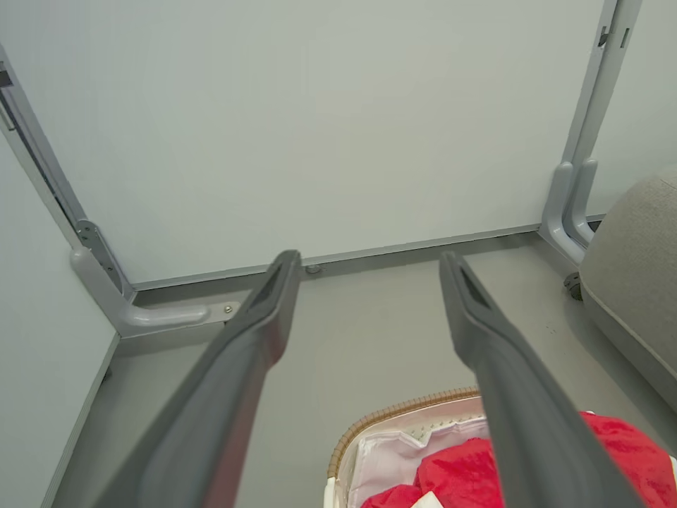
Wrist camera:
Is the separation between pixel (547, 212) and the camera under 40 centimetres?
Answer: No.
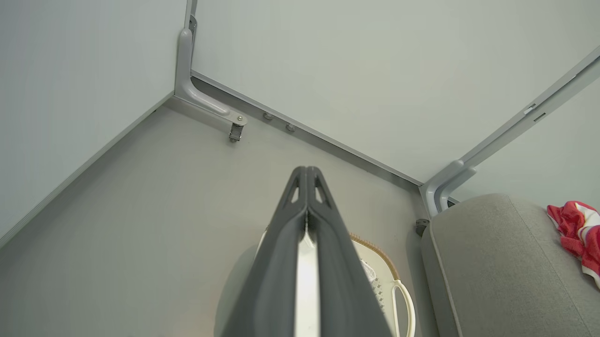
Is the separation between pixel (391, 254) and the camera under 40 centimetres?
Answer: No.
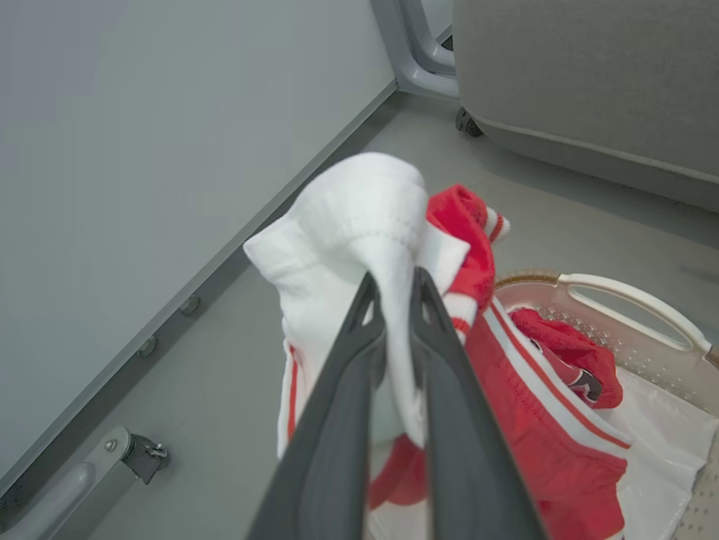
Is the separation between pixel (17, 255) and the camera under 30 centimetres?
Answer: No.
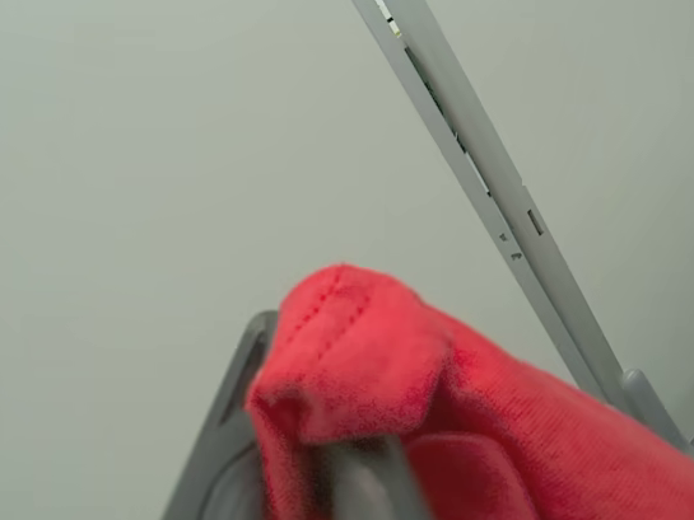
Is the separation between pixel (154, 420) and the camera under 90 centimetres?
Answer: Yes.
